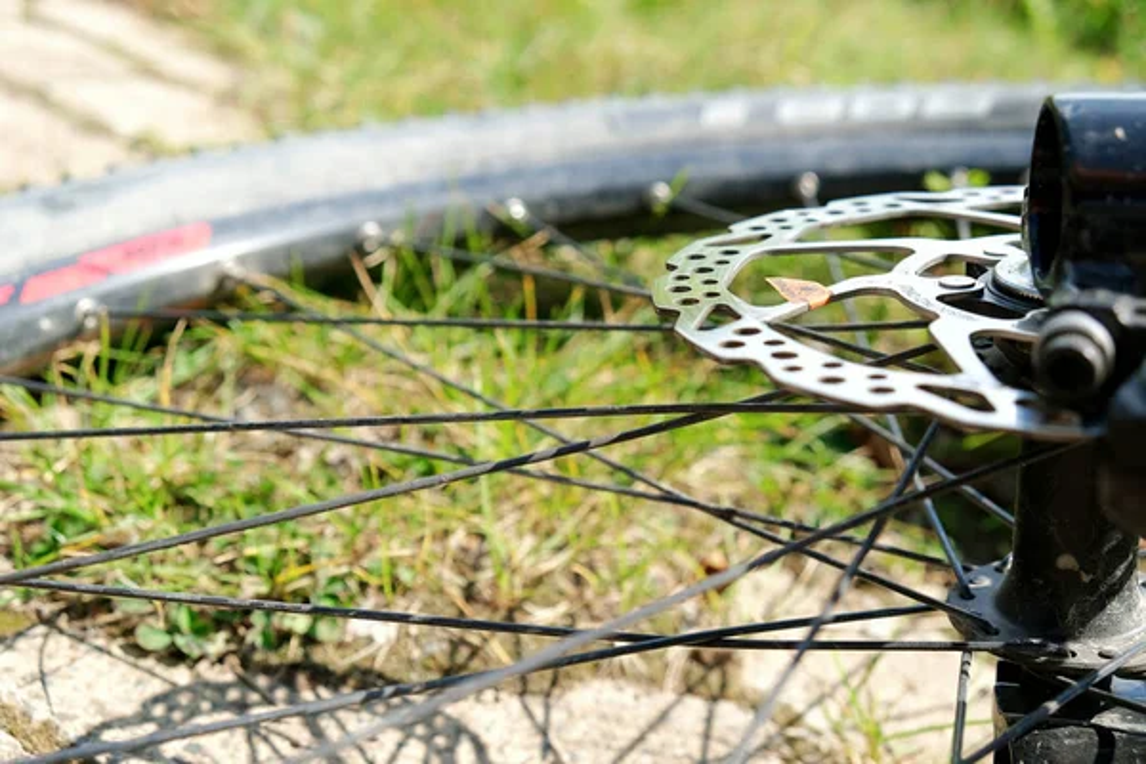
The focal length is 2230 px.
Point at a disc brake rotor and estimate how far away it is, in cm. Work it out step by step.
Pixel: (898, 283)
Opposite edges: (657, 279), (1036, 333)
Apparent size = √((1036 − 657)² + (333 − 279)²) = 383 px
Physical size ≈ 8.4 cm
Distance from the camera = focal length × physical size / apparent size = 2230 × 8.4 / 383 = 48.9 cm
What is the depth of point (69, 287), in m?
0.677
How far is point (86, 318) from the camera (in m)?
0.679
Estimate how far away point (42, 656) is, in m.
0.590
